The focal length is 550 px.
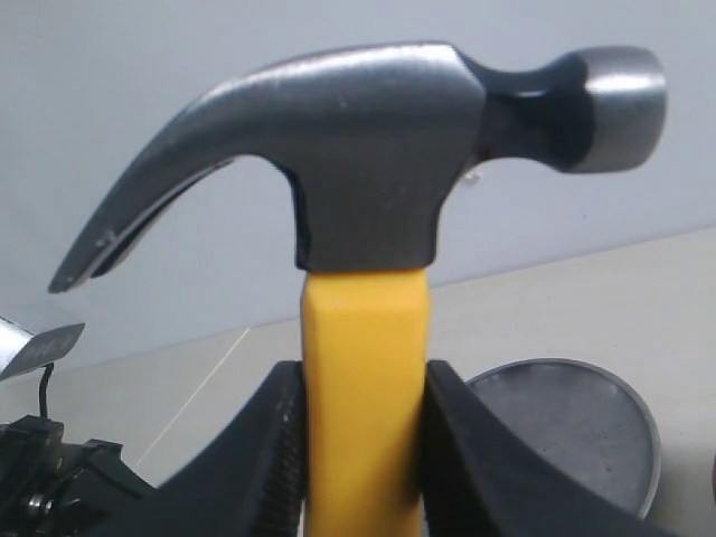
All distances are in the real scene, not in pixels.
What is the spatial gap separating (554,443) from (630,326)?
4.98 inches

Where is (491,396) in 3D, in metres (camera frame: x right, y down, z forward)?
(0.115, 0.127, 0.469)

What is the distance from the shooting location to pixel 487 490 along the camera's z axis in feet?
0.230

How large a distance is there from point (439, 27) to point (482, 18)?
39 millimetres

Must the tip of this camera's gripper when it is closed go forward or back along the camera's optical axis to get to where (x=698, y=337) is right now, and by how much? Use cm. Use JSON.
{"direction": "forward", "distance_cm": 29.2}

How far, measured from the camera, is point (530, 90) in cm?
8.6

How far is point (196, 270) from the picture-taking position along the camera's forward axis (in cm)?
88.5

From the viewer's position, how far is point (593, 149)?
0.086 metres

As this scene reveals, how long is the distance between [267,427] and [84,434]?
3.493 ft

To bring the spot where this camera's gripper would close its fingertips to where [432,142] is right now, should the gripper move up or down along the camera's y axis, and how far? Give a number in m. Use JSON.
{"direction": "up", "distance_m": 0.050}

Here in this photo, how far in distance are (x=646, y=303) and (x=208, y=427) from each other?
556 millimetres

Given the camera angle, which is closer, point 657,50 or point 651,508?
point 651,508

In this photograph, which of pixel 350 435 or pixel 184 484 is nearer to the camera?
pixel 184 484

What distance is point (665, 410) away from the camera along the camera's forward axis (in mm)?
379

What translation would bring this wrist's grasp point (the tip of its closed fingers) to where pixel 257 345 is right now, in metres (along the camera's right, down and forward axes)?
(-0.158, 0.123, 0.759)

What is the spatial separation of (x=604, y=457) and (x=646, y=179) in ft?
0.849

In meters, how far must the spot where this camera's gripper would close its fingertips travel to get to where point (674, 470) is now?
0.312

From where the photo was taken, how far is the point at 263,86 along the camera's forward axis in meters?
0.082

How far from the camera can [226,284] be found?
87.7 centimetres

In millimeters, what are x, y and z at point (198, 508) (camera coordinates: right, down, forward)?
(-19, 31, 66)

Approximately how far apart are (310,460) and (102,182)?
0.830m

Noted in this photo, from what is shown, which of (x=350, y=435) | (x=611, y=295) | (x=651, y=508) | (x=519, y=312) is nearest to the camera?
(x=350, y=435)

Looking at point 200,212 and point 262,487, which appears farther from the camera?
point 200,212

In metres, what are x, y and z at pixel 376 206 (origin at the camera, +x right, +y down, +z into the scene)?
(0.003, -0.007, 0.089)

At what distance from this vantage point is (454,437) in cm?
8.5

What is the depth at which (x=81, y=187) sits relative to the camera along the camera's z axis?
859mm

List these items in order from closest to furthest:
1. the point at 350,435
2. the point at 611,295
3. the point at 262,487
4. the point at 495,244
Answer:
the point at 262,487
the point at 350,435
the point at 611,295
the point at 495,244
